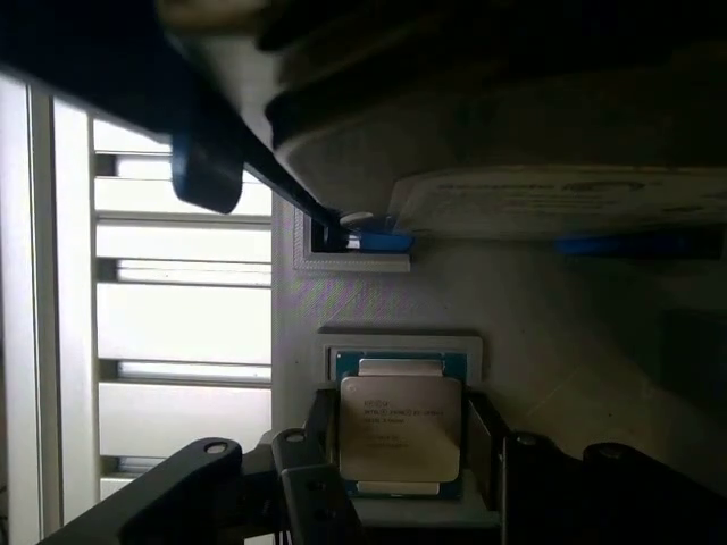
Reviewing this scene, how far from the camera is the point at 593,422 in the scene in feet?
0.539

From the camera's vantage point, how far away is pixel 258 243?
0.169 m

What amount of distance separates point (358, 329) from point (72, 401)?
0.119m

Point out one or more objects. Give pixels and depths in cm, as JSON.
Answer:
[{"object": "cpu", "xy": [399, 429], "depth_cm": 15.1}, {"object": "pale grey holder", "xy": [399, 341], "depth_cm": 15.5}]

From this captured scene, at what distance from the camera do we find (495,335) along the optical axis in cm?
16.3

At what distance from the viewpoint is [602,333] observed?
0.531ft

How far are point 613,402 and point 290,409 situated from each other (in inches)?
4.71

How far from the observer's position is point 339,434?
5.97 inches

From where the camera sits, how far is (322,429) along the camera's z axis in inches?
4.63

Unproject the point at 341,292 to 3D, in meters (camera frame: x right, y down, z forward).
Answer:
(-0.008, 0.005, 0.163)

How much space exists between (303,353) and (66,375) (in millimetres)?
97

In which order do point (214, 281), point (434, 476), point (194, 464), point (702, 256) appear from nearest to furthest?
point (194, 464) → point (702, 256) → point (434, 476) → point (214, 281)

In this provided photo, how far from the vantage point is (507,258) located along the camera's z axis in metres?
0.161

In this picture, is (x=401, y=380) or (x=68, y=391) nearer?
(x=401, y=380)

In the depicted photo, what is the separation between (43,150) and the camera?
170mm

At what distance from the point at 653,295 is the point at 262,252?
0.474ft

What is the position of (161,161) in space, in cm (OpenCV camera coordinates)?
(-7.6, -4.4, 16.9)

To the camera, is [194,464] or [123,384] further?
[123,384]
